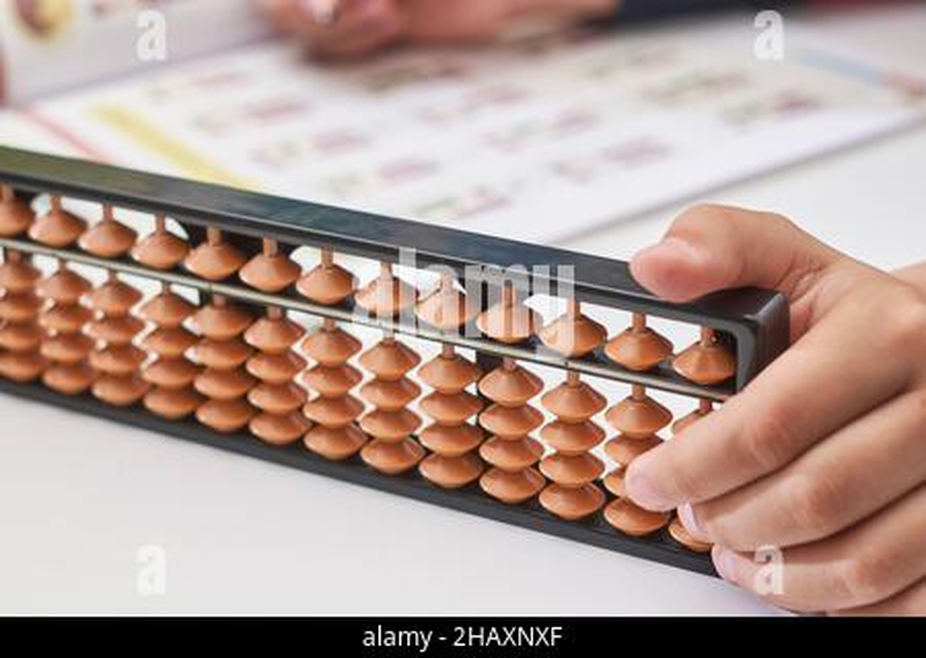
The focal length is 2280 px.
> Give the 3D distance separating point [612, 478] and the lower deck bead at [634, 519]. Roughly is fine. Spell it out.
Fourteen millimetres
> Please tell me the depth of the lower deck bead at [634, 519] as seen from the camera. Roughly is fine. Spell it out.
Five hundred ninety-four millimetres
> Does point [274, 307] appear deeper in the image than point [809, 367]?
Yep
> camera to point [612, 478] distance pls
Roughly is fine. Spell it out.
Six hundred two millimetres
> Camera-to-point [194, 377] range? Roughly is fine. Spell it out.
Six hundred fifty-six millimetres
